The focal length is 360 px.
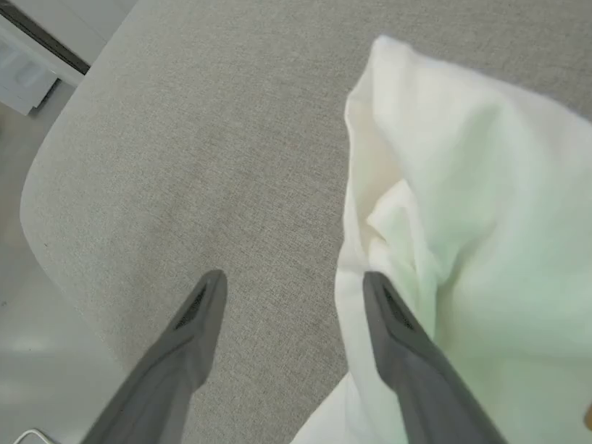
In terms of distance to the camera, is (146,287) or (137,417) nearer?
(137,417)

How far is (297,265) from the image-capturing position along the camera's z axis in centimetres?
20.3

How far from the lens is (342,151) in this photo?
217 millimetres

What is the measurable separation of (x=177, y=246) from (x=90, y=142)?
0.181 meters

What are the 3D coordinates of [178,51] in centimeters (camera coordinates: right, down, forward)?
(-11.1, -16.2, 34.1)

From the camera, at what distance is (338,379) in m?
0.174

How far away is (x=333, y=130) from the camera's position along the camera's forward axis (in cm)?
22.6

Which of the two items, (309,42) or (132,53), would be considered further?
(132,53)

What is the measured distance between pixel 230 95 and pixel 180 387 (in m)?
0.250

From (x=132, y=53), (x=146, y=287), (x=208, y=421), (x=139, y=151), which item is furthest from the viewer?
(x=132, y=53)

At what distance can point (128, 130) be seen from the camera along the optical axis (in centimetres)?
32.7

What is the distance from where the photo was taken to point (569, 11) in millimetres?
198

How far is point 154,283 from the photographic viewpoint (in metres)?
0.254

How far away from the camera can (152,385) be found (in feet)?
0.227

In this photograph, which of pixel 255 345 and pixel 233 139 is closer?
pixel 255 345

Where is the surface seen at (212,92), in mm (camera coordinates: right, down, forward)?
(-68, -105, 293)

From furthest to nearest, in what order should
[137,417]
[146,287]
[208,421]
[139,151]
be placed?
1. [139,151]
2. [146,287]
3. [208,421]
4. [137,417]

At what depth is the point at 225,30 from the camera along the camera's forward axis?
0.321 meters

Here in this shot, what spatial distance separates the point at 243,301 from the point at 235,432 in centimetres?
7.1

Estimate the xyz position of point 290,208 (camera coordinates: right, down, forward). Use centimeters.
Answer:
(-0.3, -0.8, 21.8)

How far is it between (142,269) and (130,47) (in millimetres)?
266

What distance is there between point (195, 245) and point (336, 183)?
0.107m

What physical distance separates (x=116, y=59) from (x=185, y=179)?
223 mm
